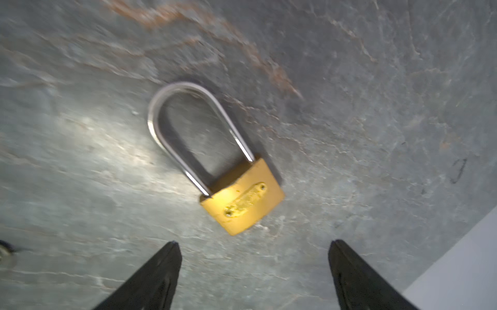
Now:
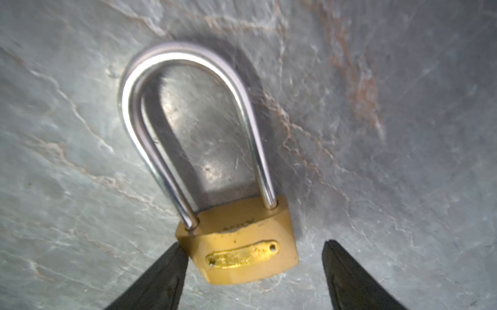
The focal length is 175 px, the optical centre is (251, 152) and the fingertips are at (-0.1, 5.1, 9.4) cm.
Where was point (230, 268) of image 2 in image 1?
[242, 214]
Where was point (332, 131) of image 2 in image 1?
[271, 103]
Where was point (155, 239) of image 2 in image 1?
[185, 220]
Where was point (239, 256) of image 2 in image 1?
[244, 201]
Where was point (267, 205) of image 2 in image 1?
[250, 161]
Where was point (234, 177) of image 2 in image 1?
[224, 153]
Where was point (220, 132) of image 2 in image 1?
[206, 126]
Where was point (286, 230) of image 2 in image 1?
[267, 173]
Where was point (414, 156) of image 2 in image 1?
[324, 101]
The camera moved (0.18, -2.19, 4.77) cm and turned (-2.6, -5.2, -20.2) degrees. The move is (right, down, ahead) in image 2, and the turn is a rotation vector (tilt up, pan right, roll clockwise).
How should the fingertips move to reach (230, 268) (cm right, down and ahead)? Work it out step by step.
Match in image 1: (242, 214)
Lens distortion: small
Without the rotation = (242, 214) rotated by (2.6, 5.2, 20.2) degrees = (239, 201)
Shift in y = 201 - 268 = -67 px
Pixels from centre = 201 - 152 = 49 px
Depth = (focal length * move down - pixels from centre * move ahead) / shift = (175 * (-2.19) - 49 * 4.77) / (-67) = (-383.25 - 233.73) / (-67) = -616.98 / (-67) = 9.2 cm
Right of the camera ~ -1.1 cm
Down from the camera ~ 5.7 cm
From the fingertips = (right, down, depth) - fingertips = (-1.1, 5.7, 9.2) - (-0.1, 5.1, 9.4) = (-1.0, 0.6, -0.2) cm
Between the fingers? yes
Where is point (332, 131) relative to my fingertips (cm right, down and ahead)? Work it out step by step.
Match in image 1: (271, 103)
Lens distortion: small
Without the rotation = (271, 103) rotated by (2.6, 5.2, 20.2) degrees = (305, 107)
Shift in x = 305 - 332 = -27 px
Pixels from centre = 305 - 251 = 54 px
Depth = (focal length * move right - pixels from centre * move ahead) / shift = (175 * 0.18 - 54 * 4.77) / (-27) = (31.5 - 257.58) / (-27) = -226.08 / (-27) = 8.4 cm
Right of the camera = (x - centre x) * depth / focal length = (332 - 251) * 8.4 / 175 = 3.9 cm
Down from the camera = (y - centre y) * depth / focal length = (131 - 152) * 8.4 / 175 = -1.0 cm
From the fingertips = (right, down, depth) - fingertips = (3.9, -1.0, 8.4) - (-0.1, 5.1, 9.4) = (4.0, -6.1, -1.0) cm
Between the fingers? no
